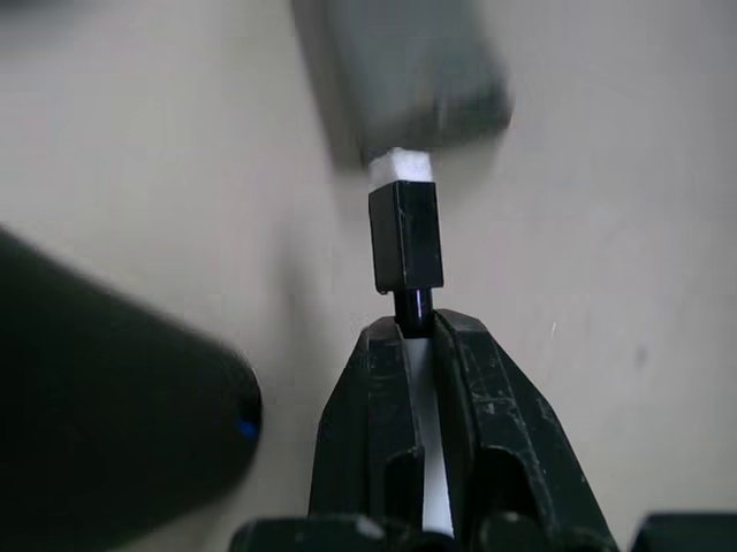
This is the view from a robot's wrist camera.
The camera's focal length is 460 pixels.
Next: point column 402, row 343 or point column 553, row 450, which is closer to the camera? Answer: Point column 553, row 450
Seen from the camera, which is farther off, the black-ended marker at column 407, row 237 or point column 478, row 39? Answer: Point column 478, row 39
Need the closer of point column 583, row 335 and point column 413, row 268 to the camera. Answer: Point column 413, row 268
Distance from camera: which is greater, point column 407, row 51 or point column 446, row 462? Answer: Point column 407, row 51
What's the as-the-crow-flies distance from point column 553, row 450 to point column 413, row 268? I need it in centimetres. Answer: 4.6cm
